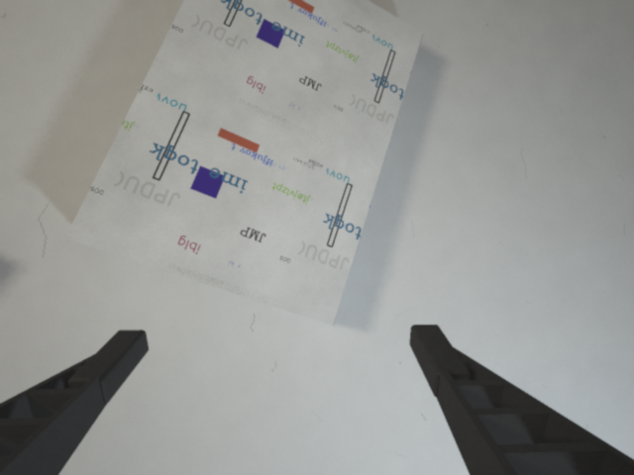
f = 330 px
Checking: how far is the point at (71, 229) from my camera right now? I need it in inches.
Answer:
7.1 inches.
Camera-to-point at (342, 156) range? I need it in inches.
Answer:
9.1 inches.
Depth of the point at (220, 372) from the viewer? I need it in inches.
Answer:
8.5 inches.
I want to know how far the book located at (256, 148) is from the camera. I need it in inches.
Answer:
8.4 inches.
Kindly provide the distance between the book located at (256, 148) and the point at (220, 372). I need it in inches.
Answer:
5.7 inches.
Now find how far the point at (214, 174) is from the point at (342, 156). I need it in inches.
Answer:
3.4 inches.
